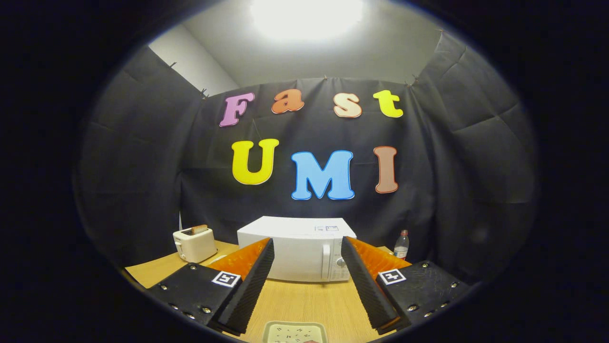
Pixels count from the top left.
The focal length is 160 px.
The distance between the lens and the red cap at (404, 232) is 46.9cm.
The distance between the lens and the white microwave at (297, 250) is 43.8cm.
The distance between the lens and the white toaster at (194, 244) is 46.9cm.
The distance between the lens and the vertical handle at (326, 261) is 42.3cm.
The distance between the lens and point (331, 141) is 86.0cm.
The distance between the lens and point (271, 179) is 87.0cm.
